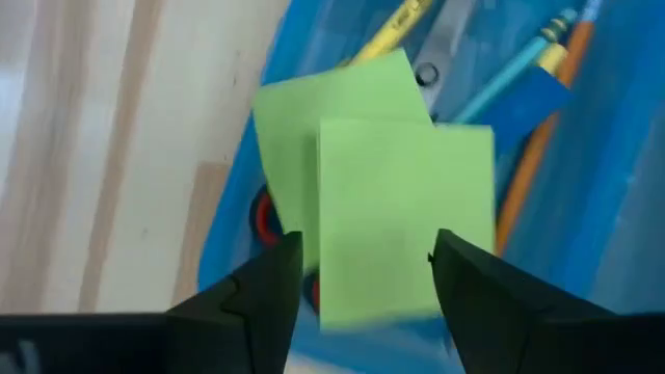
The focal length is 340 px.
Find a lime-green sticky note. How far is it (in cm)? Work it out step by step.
Position in the image: (407, 180)
Edge pixels: (405, 124), (405, 318)
Span in pixels = 318 − 124 = 194 px
True span ≈ 7.3 cm
Distance from the camera = focal length × true span ÷ span in pixels = 340 × 7.3 ÷ 194 = 12.8 cm
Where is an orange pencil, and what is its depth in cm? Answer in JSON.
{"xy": [521, 185], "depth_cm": 16.4}
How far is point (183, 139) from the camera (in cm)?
16.2
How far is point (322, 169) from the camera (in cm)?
12.3
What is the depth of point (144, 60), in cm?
16.1
